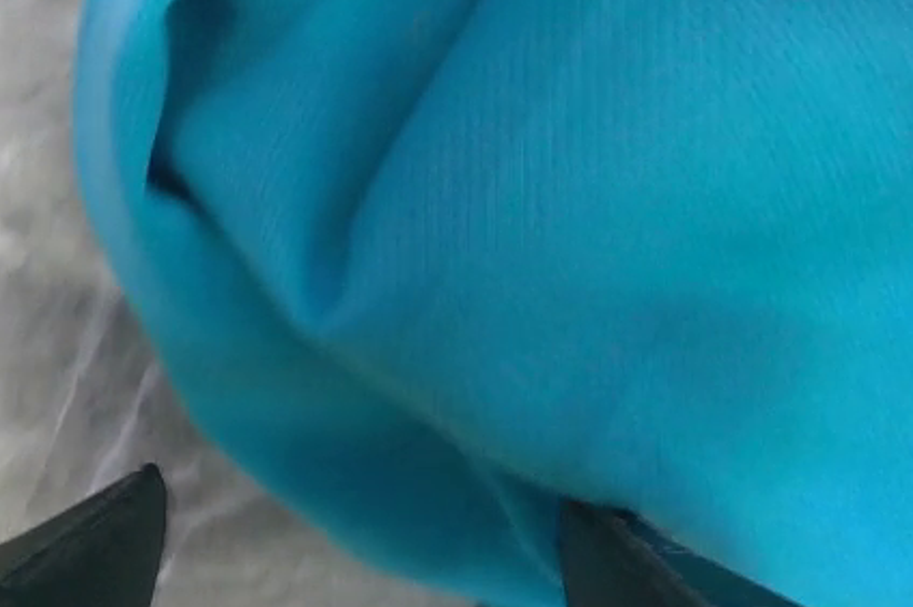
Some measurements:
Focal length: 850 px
### Estimate the left/right move needed to align the gripper with the teal cloth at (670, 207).
a. 4 centimeters to the right
b. 4 centimeters to the left
a

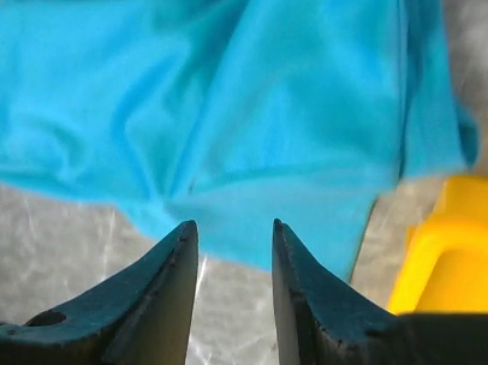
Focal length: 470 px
### Estimate the left/right move needed to align the gripper with the teal cloth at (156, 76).
a. 4 centimeters to the left
b. 4 centimeters to the right
a

